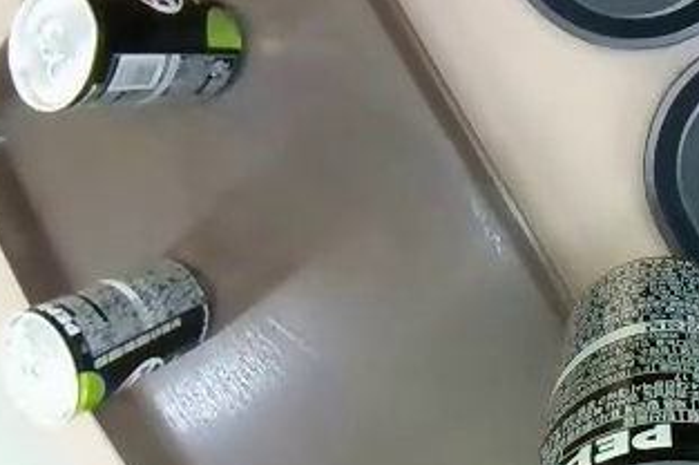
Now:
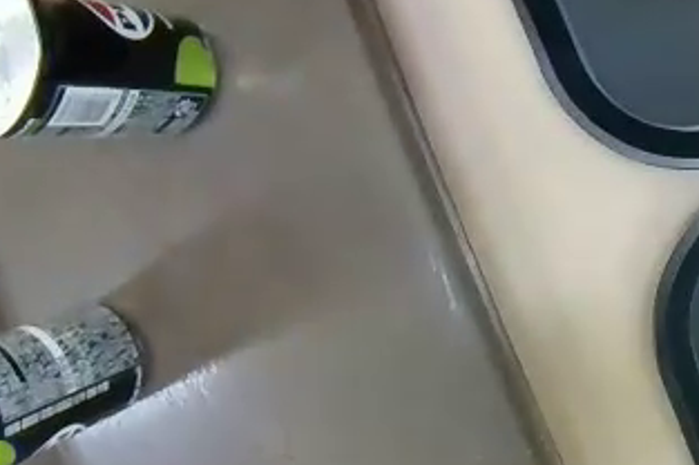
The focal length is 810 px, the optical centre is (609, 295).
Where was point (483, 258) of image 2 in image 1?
[493, 154]
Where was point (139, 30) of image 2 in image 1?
[172, 5]
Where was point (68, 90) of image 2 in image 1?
[122, 58]
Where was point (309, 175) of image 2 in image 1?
[334, 109]
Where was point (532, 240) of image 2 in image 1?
[533, 131]
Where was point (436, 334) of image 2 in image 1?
[462, 227]
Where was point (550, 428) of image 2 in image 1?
[572, 295]
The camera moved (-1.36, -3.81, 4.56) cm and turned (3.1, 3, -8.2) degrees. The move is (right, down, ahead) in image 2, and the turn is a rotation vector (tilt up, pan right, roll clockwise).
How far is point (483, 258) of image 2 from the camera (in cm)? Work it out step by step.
Match in image 1: (493, 154)
Lens distortion: small
Without the rotation = (493, 154) rotated by (-3.1, -3, 8.2) degrees = (469, 180)
Shift in y = 180 − 258 = -78 px
Pixels from centre = 180 − 295 = -115 px
Depth = (focal length × move down − pixels from centre × move ahead) ÷ shift = (810 × (-3.81) − (-115) × 4.56) ÷ (-78) = (-3086.1 − (-524.4)) ÷ (-78) = -2561.7 ÷ (-78) = 32.8 cm
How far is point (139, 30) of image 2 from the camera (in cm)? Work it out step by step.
Match in image 1: (172, 5)
Lens distortion: too large to triangulate
Depth by eye ≈ 25.1 cm
